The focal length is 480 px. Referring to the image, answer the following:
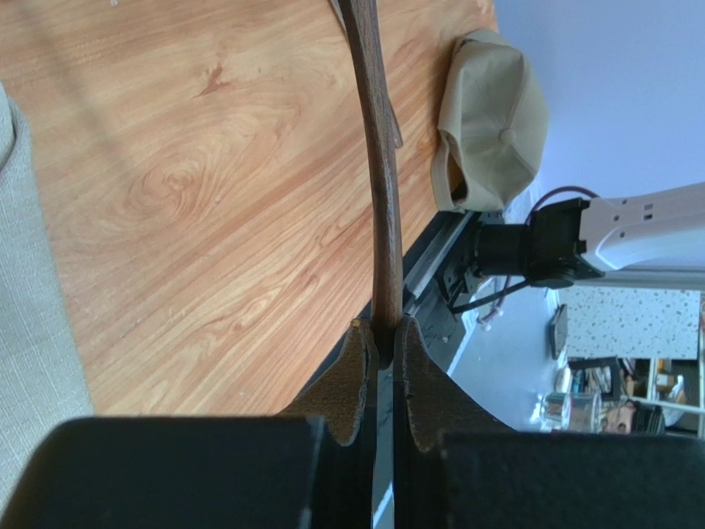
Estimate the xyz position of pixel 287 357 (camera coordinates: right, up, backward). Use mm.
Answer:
(-44, -64, -331)

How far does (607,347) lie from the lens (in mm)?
2514

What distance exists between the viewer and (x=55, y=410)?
0.194 metres

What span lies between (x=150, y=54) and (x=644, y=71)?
2.112 ft

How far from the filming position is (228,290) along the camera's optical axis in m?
0.291

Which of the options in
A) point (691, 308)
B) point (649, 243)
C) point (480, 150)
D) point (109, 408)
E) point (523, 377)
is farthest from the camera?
point (691, 308)

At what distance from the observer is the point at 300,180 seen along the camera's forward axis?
0.338m

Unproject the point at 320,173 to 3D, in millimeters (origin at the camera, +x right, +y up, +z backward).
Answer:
(-23, 67, -356)

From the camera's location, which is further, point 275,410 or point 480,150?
point 480,150

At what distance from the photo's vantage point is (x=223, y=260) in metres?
0.287

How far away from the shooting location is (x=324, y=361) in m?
0.364

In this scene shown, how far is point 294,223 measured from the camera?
33.4 cm

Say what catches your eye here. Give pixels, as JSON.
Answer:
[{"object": "fork", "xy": [385, 198]}]

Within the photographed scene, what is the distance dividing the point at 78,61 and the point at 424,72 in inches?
13.33

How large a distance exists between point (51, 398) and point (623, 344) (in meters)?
2.796

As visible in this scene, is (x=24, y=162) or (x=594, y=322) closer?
(x=24, y=162)

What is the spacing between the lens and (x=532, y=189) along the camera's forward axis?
75.7cm

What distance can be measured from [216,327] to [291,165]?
4.70 inches
